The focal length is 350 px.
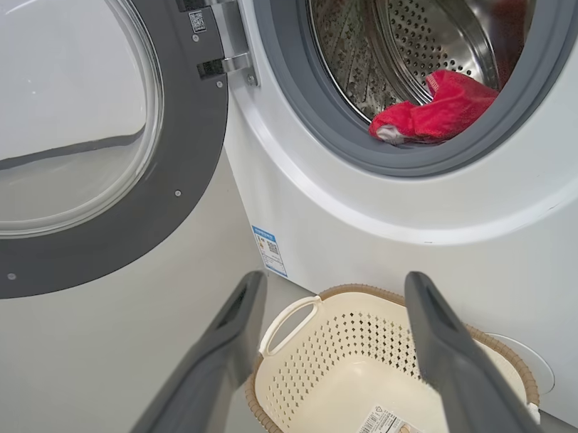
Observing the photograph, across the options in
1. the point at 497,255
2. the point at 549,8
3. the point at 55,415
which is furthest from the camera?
the point at 55,415

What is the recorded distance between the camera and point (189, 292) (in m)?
0.708

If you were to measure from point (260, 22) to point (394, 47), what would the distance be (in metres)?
0.312

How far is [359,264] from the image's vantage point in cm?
49.0

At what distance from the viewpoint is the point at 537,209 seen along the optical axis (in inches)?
11.11

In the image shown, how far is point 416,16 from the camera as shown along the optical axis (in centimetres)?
58.3

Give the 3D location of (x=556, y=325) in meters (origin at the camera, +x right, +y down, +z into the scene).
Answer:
(0.262, 0.107, 0.315)

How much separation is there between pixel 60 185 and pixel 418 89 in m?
0.569

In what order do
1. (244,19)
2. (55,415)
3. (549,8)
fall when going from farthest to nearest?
(55,415) > (244,19) > (549,8)

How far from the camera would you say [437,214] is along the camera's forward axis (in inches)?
14.61

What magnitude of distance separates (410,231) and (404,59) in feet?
1.237

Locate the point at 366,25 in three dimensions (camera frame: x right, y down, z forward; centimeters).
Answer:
(13.3, -33.1, 60.1)

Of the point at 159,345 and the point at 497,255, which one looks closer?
the point at 497,255

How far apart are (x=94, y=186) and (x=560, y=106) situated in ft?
1.513

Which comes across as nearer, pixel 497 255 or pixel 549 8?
pixel 549 8

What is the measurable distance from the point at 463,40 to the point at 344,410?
24.21 inches

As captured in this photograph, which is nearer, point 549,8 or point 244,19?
point 549,8

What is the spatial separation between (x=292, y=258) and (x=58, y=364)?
44.0 centimetres

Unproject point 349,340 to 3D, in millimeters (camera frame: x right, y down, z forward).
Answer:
(88, 185, 508)

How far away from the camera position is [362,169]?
423mm

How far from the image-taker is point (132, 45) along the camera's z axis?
1.231ft

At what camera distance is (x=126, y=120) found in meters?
0.406

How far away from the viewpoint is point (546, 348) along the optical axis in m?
0.336
